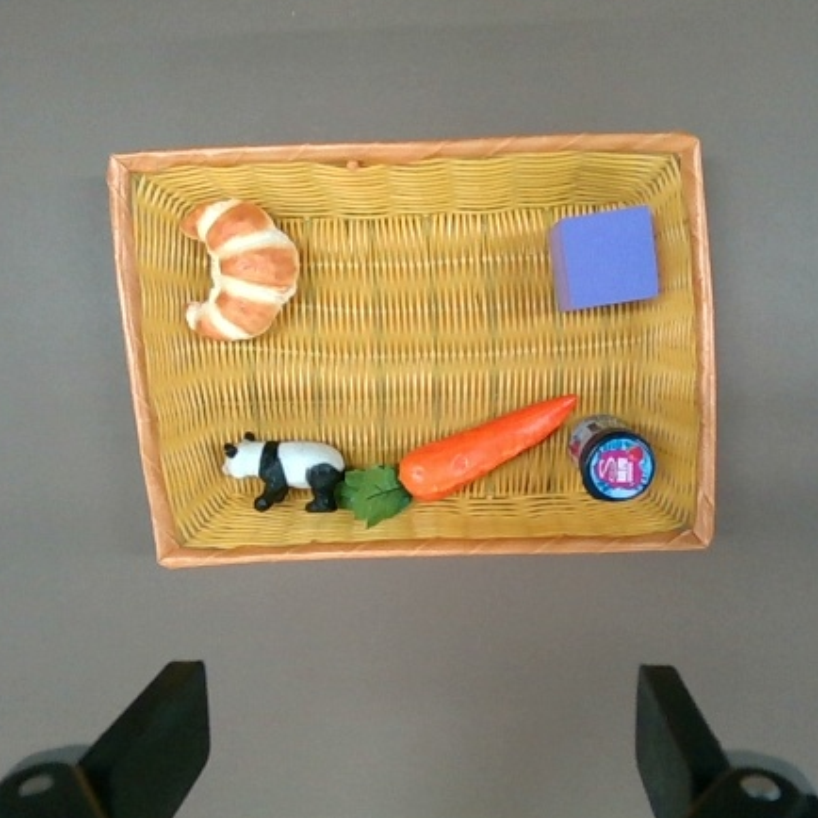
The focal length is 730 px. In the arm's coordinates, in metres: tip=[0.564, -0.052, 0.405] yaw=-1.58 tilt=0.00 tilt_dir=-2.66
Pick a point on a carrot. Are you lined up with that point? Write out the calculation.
Carrot: pixel (443, 466)
Where the gripper would land: (453, 471)
Gap right in the picture: about -0.007 m
Gap up in the picture: about 0.004 m
Picture right, in the arm's axes = (cos(yaw), sin(yaw)) = (cos(-1.58), sin(-1.58)) = (-0.009, -1.000)
Picture up, in the arm's axes = (-sin(yaw), cos(yaw)) = (1.000, -0.009)
Move = gap right * picture right + gap up * picture up = -0.007 * (-0.009, -1.000) + 0.004 * (1.000, -0.009) = (0.004, 0.007) m
New position = tip + move = (0.564, -0.052) + (0.004, 0.007) = (0.568, -0.045) m
Distance to move = sqrt(0.004^2 + 0.007^2) = 0.008 m
Lined up (within 0.02 m)? 0.008 < 0.02, so yes
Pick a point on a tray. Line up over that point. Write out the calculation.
Tray: pixel (421, 328)
Where the gripper would land: (453, 471)
Gap right in the picture: about -0.023 m
Gap up in the picture: about 0.105 m
Picture right, in the arm's axes = (cos(yaw), sin(yaw)) = (cos(-1.58), sin(-1.58)) = (-0.009, -1.000)
Picture up, in the arm's axes = (-sin(yaw), cos(yaw)) = (1.000, -0.009)
Move = gap right * picture right + gap up * picture up = -0.023 * (-0.009, -1.000) + 0.105 * (1.000, -0.009) = (0.105, 0.022) m
New position = tip + move = (0.564, -0.052) + (0.105, 0.022) = (0.669, -0.030) m
Distance to move = sqrt(0.105^2 + 0.022^2) = 0.107 m
Lined up to begin with (within 0.02 m)? 0.107 >= 0.02, so no
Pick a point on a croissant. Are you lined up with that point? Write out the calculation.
Croissant: pixel (255, 255)
Where the gripper would land: (453, 471)
Gap right in the picture: about -0.131 m
Gap up in the picture: about 0.154 m
Picture right, in the arm's axes = (cos(yaw), sin(yaw)) = (cos(-1.58), sin(-1.58)) = (-0.009, -1.000)
Picture up, in the arm's axes = (-sin(yaw), cos(yaw)) = (1.000, -0.009)
Move = gap right * picture right + gap up * picture up = -0.131 * (-0.009, -1.000) + 0.154 * (1.000, -0.009) = (0.155, 0.130) m
New position = tip + move = (0.564, -0.052) + (0.155, 0.130) = (0.719, 0.078) m
Distance to move = sqrt(0.155^2 + 0.130^2) = 0.202 m
Lined up (within 0.02 m)? 0.202 >= 0.02, so no
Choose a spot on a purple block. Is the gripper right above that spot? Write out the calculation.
Purple block: pixel (602, 253)
Where the gripper would land: (453, 471)
Gap right in the picture: about 0.102 m
Gap up in the picture: about 0.149 m
Picture right, in the arm's axes = (cos(yaw), sin(yaw)) = (cos(-1.58), sin(-1.58)) = (-0.009, -1.000)
Picture up, in the arm's axes = (-sin(yaw), cos(yaw)) = (1.000, -0.009)
Move = gap right * picture right + gap up * picture up = 0.102 * (-0.009, -1.000) + 0.149 * (1.000, -0.009) = (0.148, -0.103) m
New position = tip + move = (0.564, -0.052) + (0.148, -0.103) = (0.712, -0.155) m
Distance to move = sqrt(0.148^2 + (-0.103)^2) = 0.180 m
Lined up (within 0.02 m)? 0.180 >= 0.02, so no
